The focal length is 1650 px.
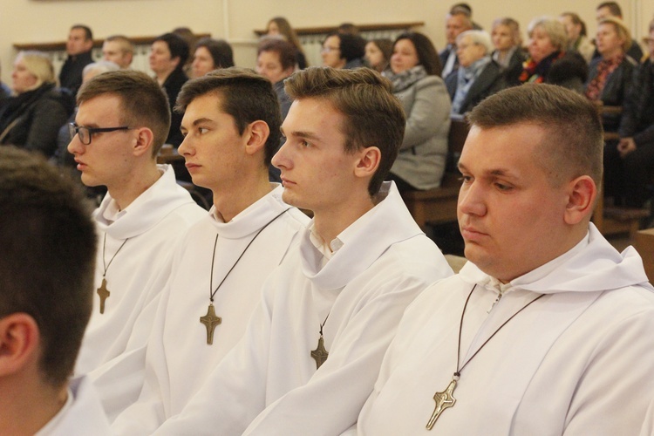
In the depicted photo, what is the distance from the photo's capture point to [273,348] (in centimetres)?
497

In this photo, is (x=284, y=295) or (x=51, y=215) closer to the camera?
(x=51, y=215)

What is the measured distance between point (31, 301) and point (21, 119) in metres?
12.0

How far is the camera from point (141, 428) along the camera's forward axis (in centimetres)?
547

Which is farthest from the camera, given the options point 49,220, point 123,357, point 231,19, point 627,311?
point 231,19

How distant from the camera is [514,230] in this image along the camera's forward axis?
3.72 meters

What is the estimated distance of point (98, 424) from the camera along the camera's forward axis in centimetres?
230

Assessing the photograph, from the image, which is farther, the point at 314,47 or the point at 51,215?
the point at 314,47

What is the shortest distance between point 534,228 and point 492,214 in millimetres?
110

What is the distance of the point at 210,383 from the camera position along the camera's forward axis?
4.94 meters

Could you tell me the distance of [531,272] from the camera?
3749 millimetres

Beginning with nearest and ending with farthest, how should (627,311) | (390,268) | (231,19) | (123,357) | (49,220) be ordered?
(49,220)
(627,311)
(390,268)
(123,357)
(231,19)

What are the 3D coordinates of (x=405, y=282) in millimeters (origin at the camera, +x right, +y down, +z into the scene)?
(215, 177, 4552)

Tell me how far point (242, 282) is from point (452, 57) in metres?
12.7

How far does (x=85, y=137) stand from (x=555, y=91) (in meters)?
3.39

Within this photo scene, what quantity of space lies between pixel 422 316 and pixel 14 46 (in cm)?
1610

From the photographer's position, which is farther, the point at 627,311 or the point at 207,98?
the point at 207,98

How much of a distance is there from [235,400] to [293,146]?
79cm

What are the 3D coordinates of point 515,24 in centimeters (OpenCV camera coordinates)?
(185, -189, 1619)

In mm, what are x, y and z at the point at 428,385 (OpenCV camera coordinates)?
(241, 398, 3916)

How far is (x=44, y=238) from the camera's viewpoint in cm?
216

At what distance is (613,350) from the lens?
3403 mm

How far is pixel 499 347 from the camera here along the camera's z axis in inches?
149
